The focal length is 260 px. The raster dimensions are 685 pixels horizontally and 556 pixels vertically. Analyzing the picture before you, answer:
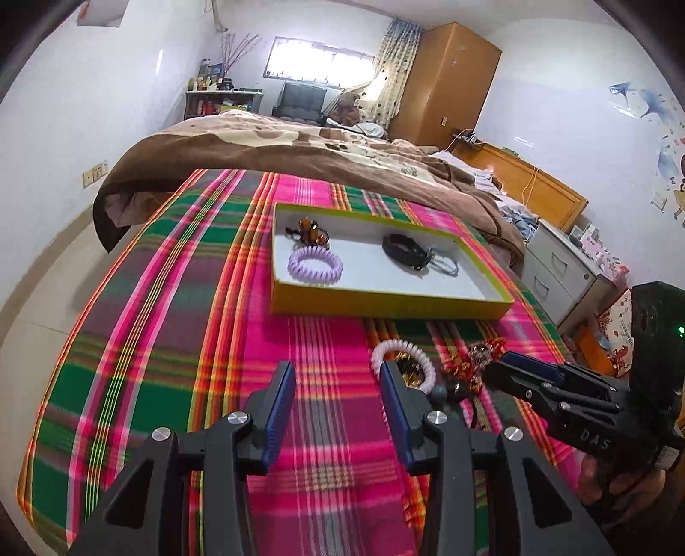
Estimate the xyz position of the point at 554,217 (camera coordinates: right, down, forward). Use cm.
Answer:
(127.8, -48.5, 112.3)

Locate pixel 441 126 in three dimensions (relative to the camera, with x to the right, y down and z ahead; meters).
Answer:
(0.932, -1.584, 1.905)

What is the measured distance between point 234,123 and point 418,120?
178.7 cm

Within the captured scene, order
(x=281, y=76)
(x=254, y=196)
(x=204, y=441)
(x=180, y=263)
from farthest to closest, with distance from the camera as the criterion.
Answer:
(x=281, y=76) → (x=254, y=196) → (x=180, y=263) → (x=204, y=441)

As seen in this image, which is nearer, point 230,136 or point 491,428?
point 491,428

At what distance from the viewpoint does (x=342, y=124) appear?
2.31 m

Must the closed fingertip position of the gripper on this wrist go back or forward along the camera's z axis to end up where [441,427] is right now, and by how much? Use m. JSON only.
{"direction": "back", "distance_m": 0.058}

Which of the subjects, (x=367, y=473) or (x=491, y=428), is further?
(x=491, y=428)

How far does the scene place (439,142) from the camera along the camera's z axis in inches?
79.05

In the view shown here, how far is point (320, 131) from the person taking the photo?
130.9cm

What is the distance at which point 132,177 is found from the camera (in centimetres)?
54.3

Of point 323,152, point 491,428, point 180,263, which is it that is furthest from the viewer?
point 323,152

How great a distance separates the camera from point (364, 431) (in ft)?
0.51

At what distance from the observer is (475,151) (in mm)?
1807

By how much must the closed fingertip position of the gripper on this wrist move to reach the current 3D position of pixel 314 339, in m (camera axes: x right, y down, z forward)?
(-0.019, -0.003, 0.070)

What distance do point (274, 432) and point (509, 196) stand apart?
6.589ft

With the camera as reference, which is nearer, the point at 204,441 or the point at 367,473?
the point at 204,441

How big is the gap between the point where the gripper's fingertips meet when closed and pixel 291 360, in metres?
0.06

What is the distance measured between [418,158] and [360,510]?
1607 mm

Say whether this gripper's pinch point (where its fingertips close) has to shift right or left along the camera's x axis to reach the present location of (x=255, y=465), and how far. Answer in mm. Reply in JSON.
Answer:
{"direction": "left", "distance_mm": 25}

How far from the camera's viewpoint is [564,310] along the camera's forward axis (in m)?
0.80

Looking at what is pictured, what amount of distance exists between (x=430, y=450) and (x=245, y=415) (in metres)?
0.06

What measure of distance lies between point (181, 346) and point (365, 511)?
160 mm

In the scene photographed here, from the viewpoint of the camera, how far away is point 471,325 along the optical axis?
0.27 meters

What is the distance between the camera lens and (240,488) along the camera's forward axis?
0.05 metres

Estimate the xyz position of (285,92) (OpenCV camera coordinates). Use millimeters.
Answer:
(-565, -2173, 2085)

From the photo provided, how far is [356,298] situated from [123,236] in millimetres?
999
